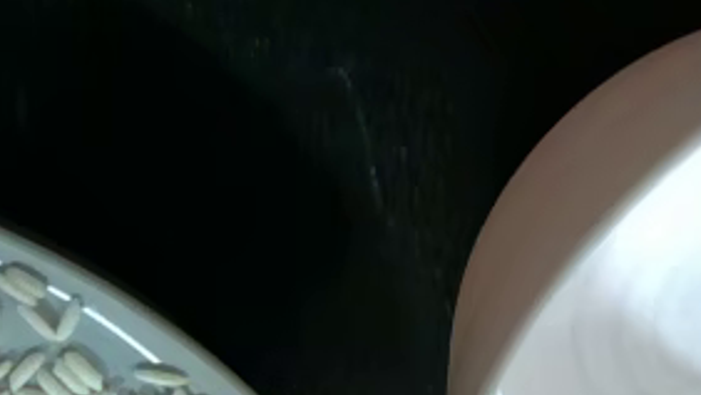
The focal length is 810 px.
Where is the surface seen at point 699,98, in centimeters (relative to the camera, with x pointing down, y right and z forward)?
(-1.1, 4.0, 8.8)

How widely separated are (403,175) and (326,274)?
0.02 meters

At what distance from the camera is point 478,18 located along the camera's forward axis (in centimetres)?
11.2

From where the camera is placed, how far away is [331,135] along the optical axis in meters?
0.12

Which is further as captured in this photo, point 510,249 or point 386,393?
point 386,393

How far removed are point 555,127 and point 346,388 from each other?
5.3 cm

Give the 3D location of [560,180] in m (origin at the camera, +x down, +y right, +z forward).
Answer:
(-0.002, 0.028, 0.104)

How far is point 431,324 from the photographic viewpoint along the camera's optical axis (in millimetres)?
129

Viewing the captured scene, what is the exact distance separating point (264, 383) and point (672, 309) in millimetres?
67

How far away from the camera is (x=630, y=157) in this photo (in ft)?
0.30

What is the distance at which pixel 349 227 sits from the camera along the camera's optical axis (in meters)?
0.12

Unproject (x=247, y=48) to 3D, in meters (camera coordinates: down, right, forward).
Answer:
(-0.020, -0.013, 0.110)

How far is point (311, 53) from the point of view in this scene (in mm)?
111

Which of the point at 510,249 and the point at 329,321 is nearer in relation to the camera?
the point at 510,249

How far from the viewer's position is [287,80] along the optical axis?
112 millimetres

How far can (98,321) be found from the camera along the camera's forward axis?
0.12m

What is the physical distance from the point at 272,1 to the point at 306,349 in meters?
0.05

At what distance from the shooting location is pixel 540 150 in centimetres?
11.8

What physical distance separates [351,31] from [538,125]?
3.1 centimetres
